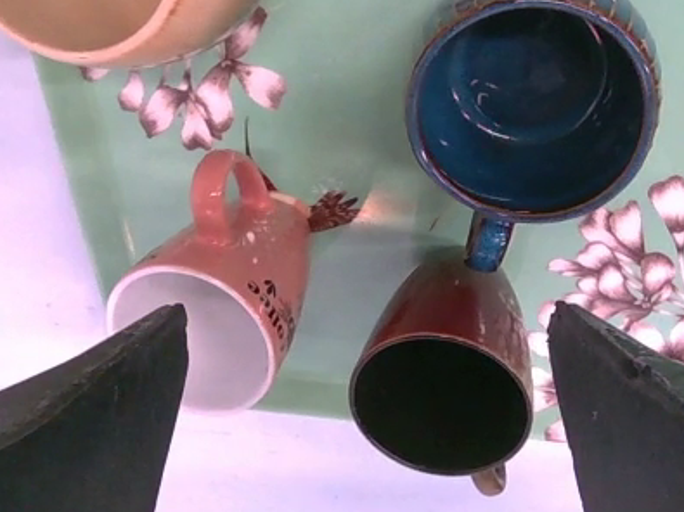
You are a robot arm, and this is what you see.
### Starting from the blue mug at pixel (534, 85), which way in the image do you go to reach the dark brown mug at pixel (442, 379): up or down?
down

### Quick one: is the dark brown mug at pixel (442, 379) right or left of the gripper in the frame?
right

### Does the blue mug at pixel (534, 85) lie to the left of the gripper?
no

### Would a 20 cm advance along the gripper axis leave the fingertips short of the level of the blue mug at pixel (534, 85)?
no

